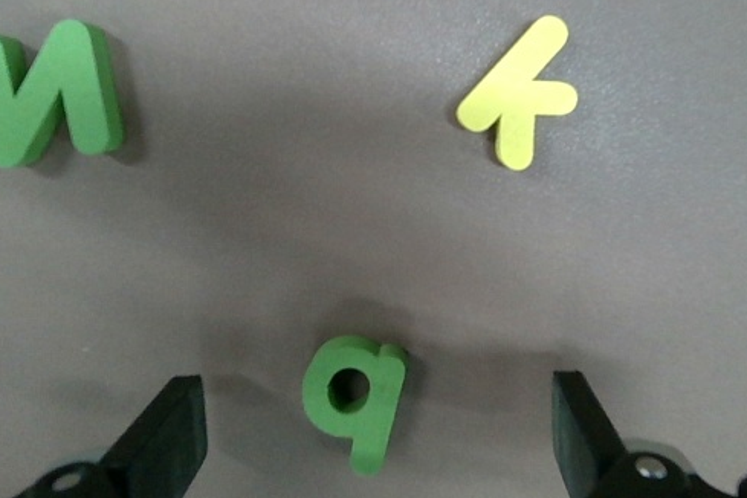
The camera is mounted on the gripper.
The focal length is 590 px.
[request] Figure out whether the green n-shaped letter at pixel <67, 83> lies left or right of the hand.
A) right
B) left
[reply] B)
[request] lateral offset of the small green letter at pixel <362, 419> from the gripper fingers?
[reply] Left by 0.3 centimetres.
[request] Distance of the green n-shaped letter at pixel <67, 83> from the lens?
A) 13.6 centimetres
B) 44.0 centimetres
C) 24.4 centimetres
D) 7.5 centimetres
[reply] A)
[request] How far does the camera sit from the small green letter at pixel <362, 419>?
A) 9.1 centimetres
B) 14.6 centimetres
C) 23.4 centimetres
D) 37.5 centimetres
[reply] B)
